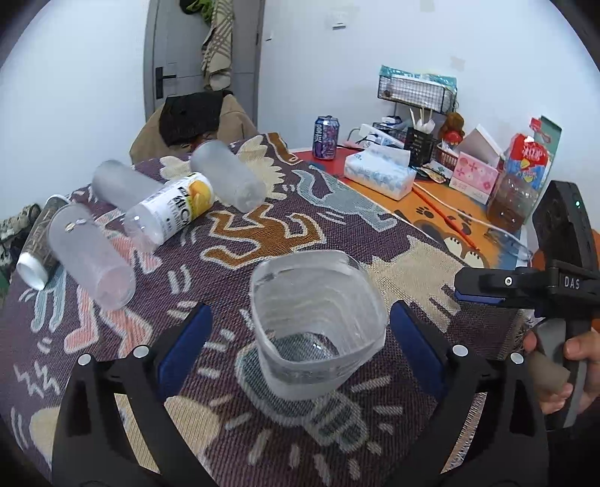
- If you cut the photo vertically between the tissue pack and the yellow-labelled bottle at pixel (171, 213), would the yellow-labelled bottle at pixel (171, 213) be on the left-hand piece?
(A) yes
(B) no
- (A) yes
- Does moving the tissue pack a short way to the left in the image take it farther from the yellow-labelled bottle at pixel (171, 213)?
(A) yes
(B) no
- (B) no
